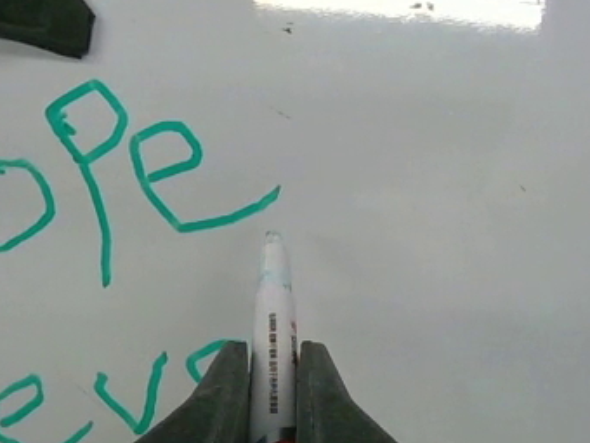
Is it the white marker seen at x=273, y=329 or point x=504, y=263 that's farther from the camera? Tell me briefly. It's point x=504, y=263.
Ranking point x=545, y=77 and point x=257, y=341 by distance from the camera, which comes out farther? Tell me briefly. point x=545, y=77
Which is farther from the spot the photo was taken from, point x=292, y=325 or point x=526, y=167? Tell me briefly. Point x=526, y=167 sits farther back.
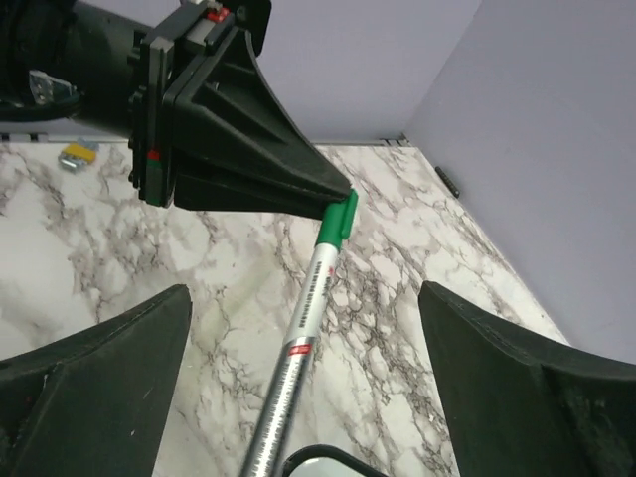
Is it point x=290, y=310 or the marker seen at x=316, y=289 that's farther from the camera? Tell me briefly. It's point x=290, y=310.
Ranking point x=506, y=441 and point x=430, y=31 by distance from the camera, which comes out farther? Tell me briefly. point x=430, y=31
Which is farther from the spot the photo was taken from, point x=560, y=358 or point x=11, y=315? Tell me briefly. Point x=11, y=315 sits farther back.
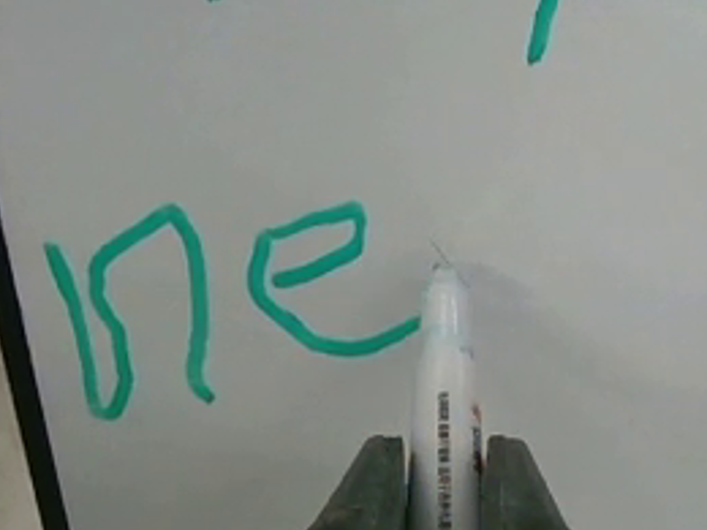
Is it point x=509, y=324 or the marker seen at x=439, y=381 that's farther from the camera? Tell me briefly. It's point x=509, y=324.
